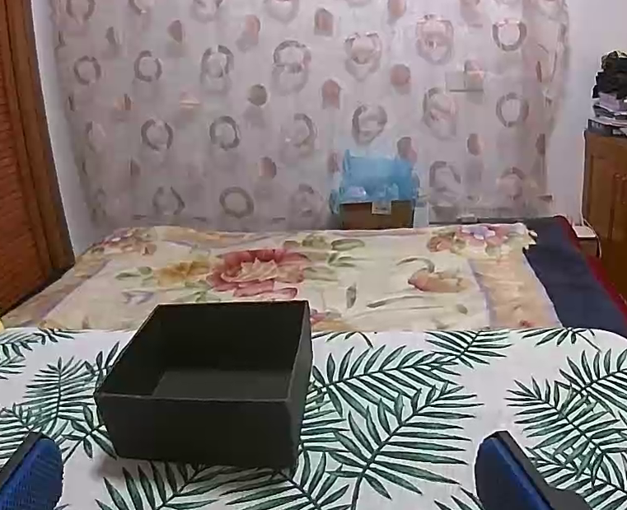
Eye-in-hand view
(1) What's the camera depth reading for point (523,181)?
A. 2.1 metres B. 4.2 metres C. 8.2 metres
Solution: A
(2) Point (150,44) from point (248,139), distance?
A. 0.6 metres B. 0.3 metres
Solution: A
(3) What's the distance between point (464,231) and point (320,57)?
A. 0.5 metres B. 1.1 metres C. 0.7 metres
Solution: B
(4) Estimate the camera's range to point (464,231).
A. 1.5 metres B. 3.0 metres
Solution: A
